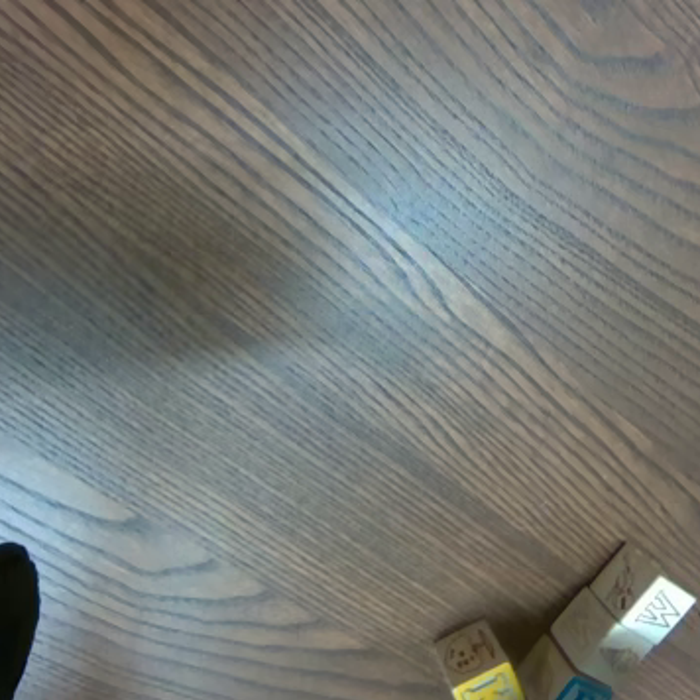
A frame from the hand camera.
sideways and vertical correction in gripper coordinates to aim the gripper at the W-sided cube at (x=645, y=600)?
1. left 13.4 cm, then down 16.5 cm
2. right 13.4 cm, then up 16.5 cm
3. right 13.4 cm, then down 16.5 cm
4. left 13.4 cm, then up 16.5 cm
3.

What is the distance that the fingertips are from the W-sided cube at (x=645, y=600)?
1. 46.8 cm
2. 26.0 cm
2.

